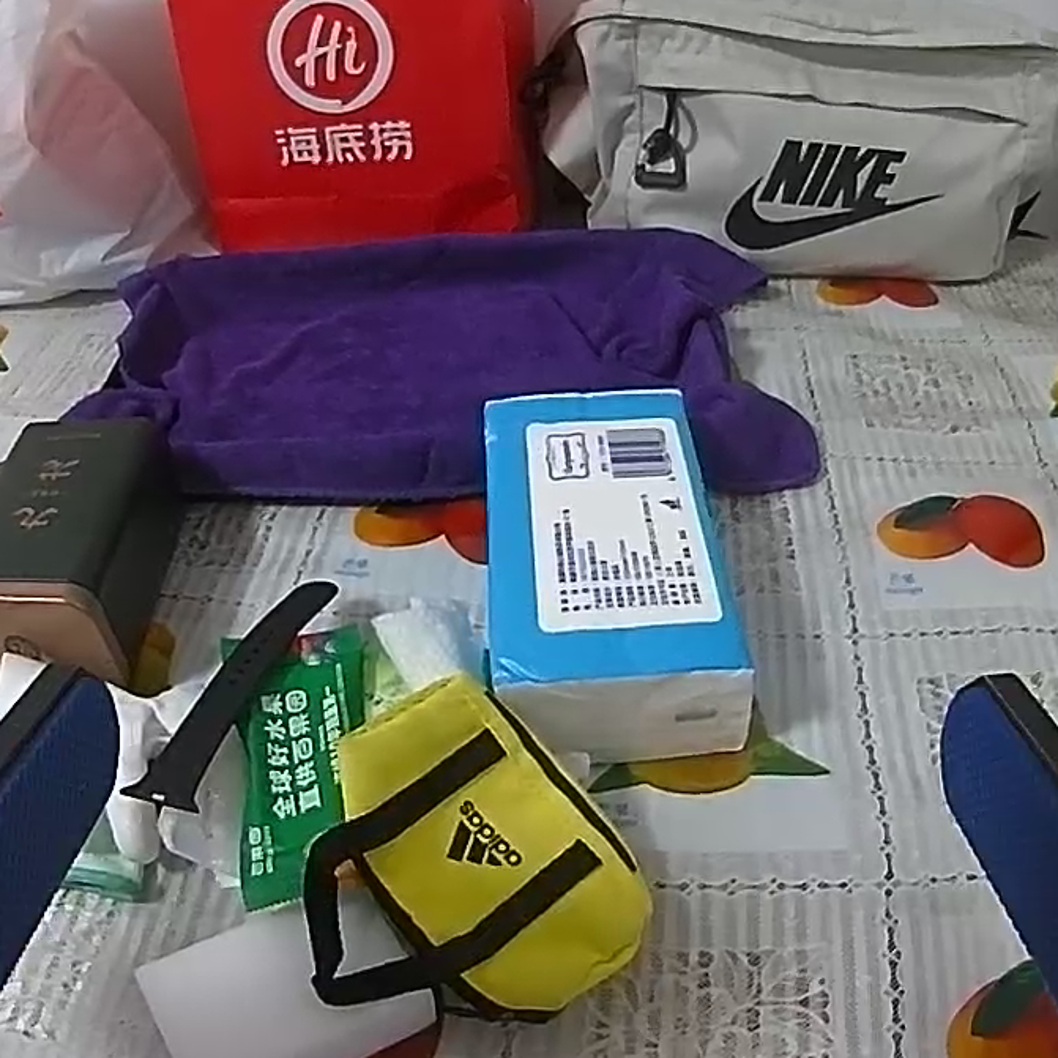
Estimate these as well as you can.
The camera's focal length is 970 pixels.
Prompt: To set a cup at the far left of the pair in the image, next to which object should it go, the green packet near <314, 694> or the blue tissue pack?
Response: the green packet

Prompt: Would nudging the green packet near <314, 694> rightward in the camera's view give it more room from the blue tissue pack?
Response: no

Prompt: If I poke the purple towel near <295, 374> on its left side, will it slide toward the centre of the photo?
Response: yes

